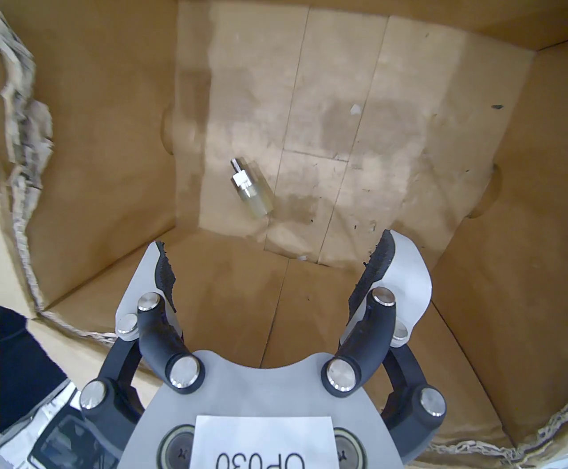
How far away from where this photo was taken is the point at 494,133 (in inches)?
22.01
